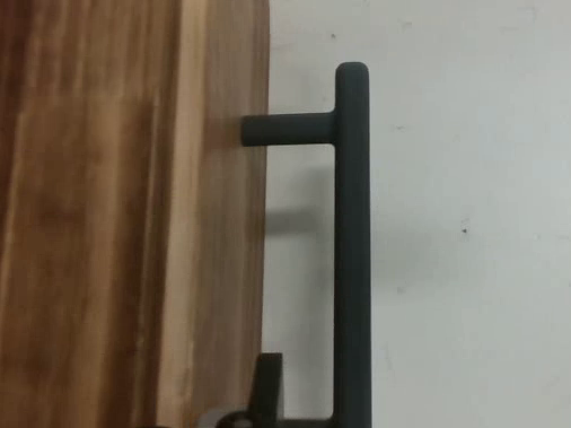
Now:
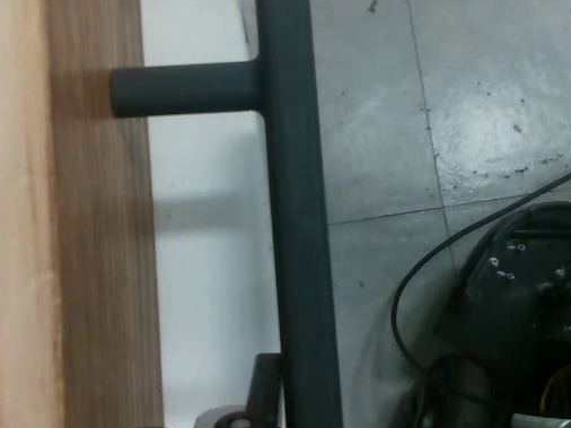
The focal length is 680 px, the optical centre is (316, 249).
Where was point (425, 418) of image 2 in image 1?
out of view
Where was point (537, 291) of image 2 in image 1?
out of view
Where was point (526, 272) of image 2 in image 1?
out of view
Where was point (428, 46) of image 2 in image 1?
out of view
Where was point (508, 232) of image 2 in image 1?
out of view
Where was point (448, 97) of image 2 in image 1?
out of view
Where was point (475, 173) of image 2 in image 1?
out of view
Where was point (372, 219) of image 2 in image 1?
out of view
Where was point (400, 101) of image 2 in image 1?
out of view
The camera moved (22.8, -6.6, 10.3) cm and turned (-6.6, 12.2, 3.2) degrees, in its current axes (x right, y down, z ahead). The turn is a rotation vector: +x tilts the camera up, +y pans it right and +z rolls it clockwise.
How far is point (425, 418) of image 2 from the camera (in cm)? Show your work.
In image 1: out of view, so can't triangulate
Estimated depth: about 65.3 cm
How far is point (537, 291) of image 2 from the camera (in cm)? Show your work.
In image 1: out of view, so can't triangulate
Estimated depth: about 66.5 cm
